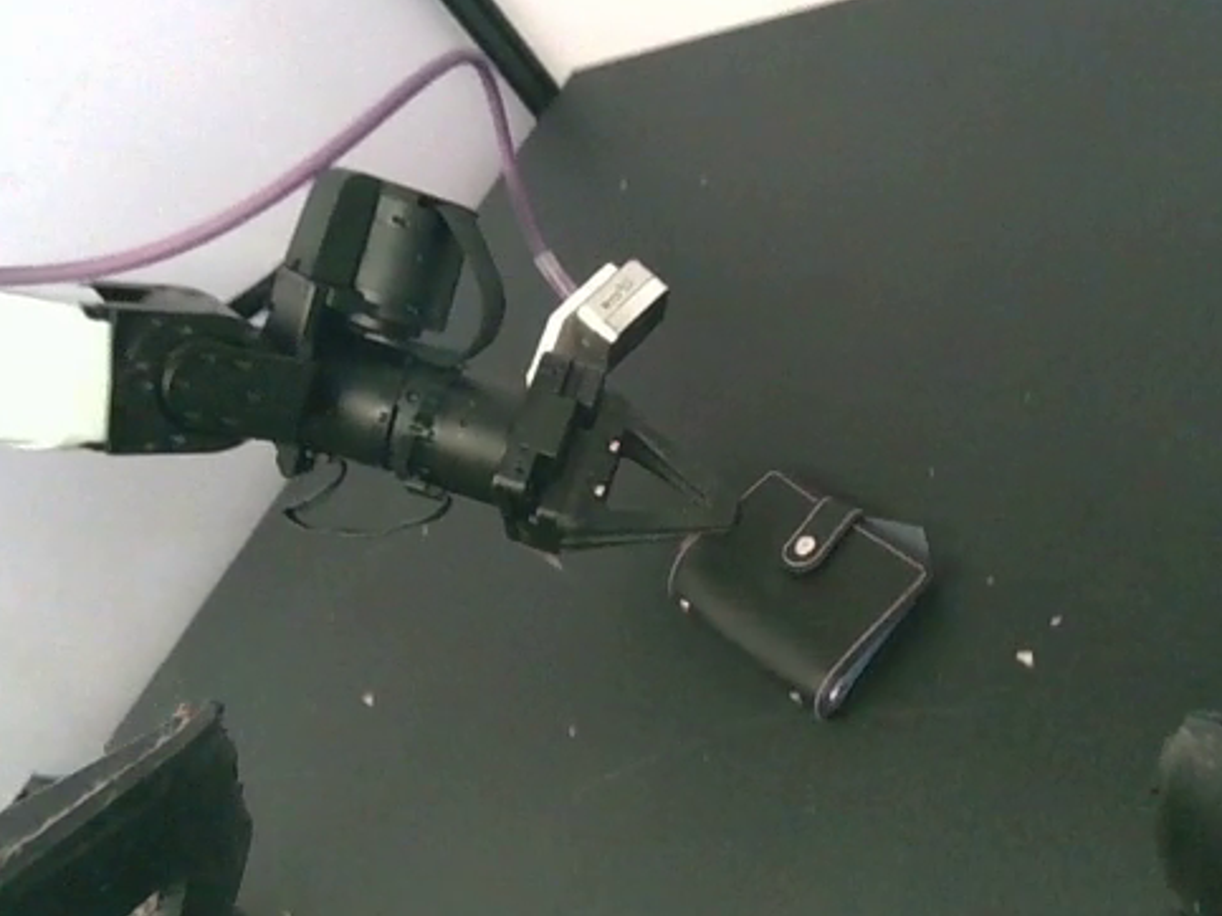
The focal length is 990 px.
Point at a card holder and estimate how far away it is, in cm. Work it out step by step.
Position in the image: (808, 583)
Edges: (744, 649), (856, 506)
Size in the image = √((856 - 744)² + (649 - 506)²) = 182 px
Actual size ≈ 7.8 cm
Depth = focal length × actual size / size in the image = 990 × 7.8 / 182 = 42.4 cm
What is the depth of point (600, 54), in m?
0.942
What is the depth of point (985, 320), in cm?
47.3
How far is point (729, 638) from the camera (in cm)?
41.7
